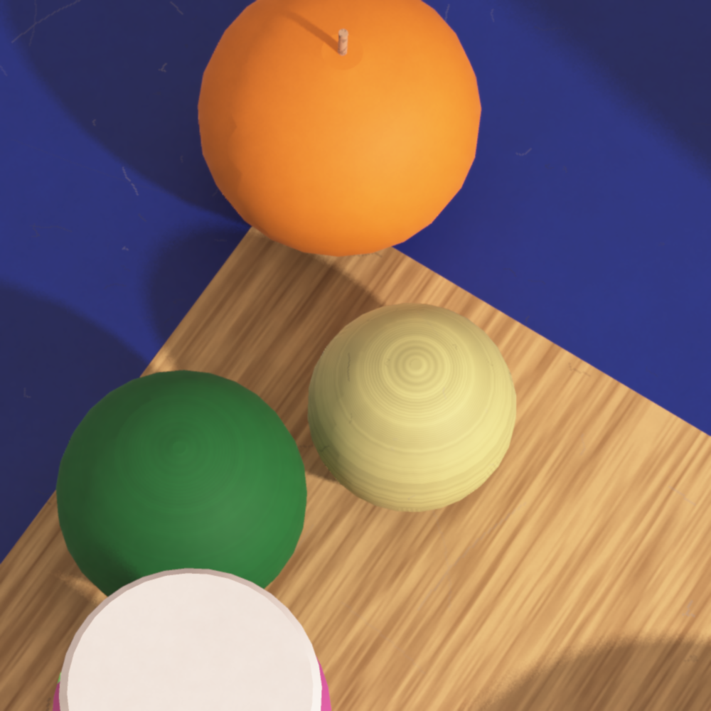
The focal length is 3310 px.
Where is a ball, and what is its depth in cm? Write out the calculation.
Location: (412, 407)
Endpoints: (412, 303), (412, 511)
Size in pixels = 511 − 303 = 208 px
Actual size ≈ 5.6 cm
Depth = focal length × actual size / size in pixels = 3310 × 5.6 / 208 = 89.1 cm
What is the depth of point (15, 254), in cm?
94.6
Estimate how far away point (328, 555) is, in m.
0.911
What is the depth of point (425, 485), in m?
0.880
